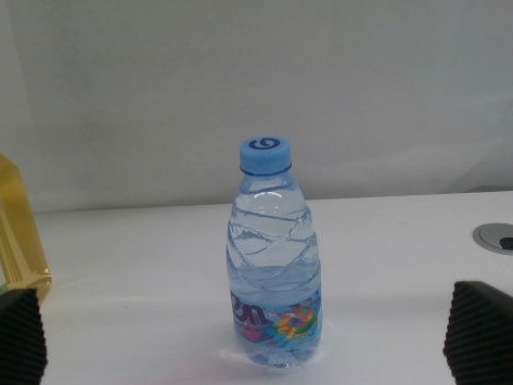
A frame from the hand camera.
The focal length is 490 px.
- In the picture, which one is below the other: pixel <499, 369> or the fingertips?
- pixel <499, 369>
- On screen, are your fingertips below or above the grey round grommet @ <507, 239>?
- below
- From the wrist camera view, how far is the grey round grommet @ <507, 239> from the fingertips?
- 44.5 cm
